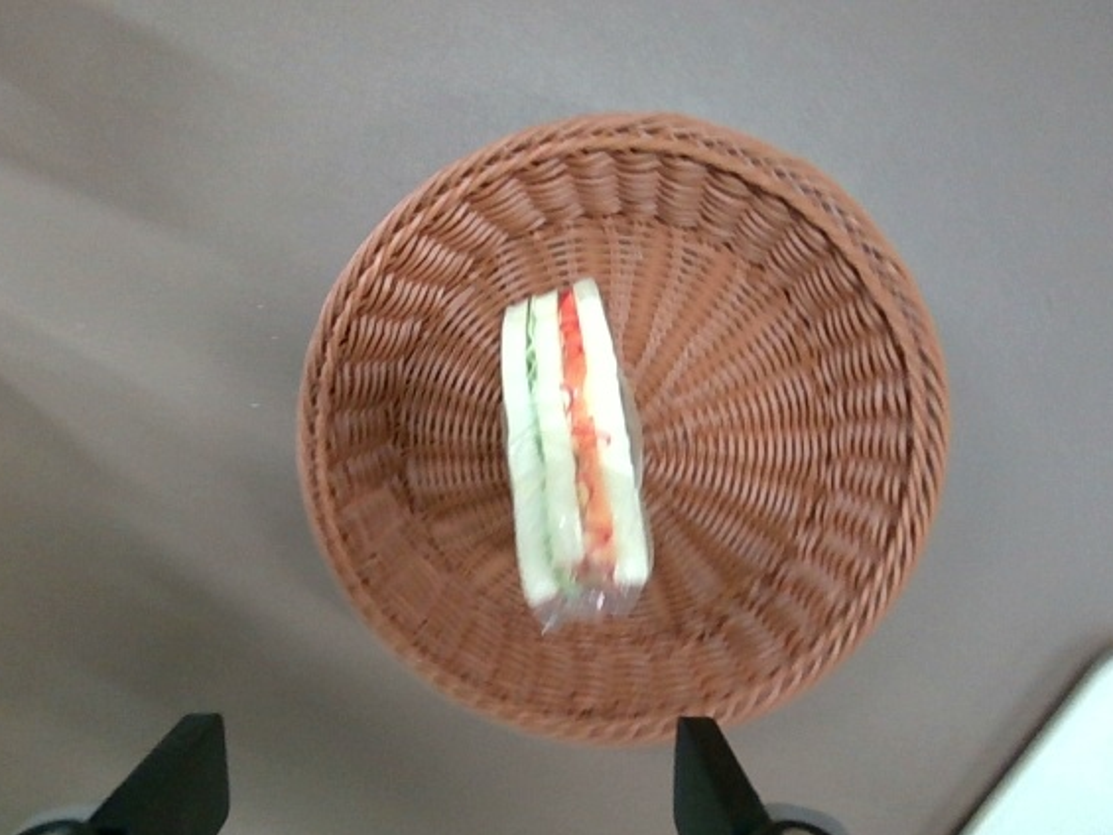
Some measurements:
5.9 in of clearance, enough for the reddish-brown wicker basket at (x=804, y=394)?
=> No.
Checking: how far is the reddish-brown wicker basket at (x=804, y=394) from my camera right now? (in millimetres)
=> 375 mm.
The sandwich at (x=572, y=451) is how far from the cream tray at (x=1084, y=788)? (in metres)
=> 0.366 m.
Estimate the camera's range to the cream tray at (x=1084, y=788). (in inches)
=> 16.7 in.
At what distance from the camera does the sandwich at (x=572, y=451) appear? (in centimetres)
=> 31.1 cm.
